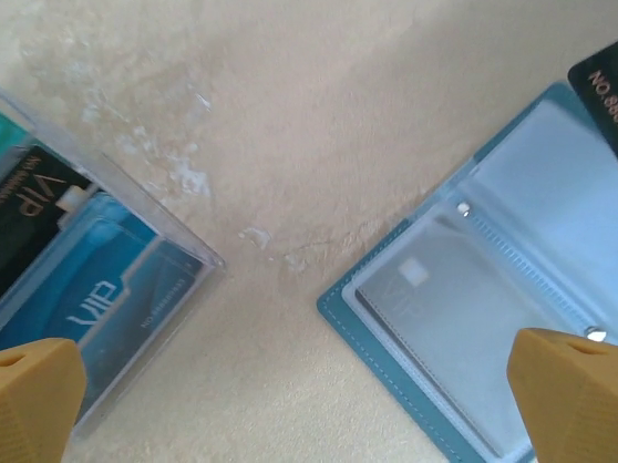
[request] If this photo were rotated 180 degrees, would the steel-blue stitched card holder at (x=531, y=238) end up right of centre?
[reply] No.
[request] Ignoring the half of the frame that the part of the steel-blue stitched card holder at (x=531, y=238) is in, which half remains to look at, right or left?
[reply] Left.
